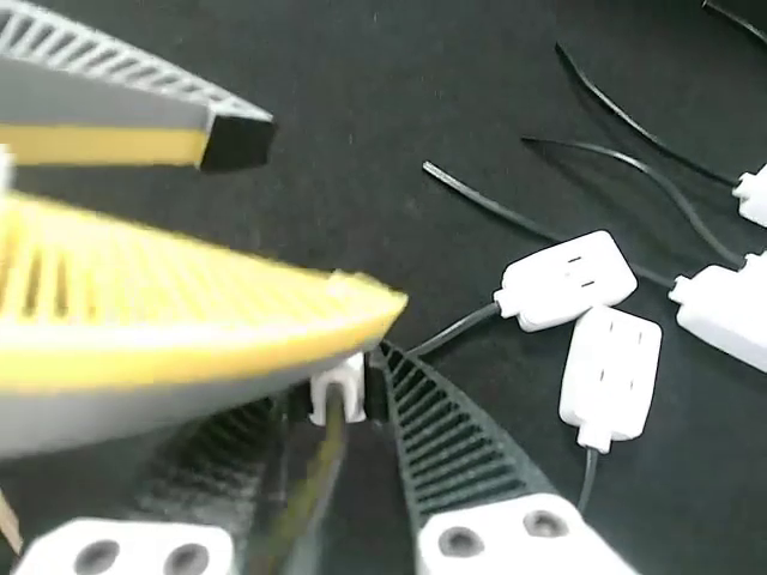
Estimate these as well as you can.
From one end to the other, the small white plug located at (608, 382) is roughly 56 millimeters.
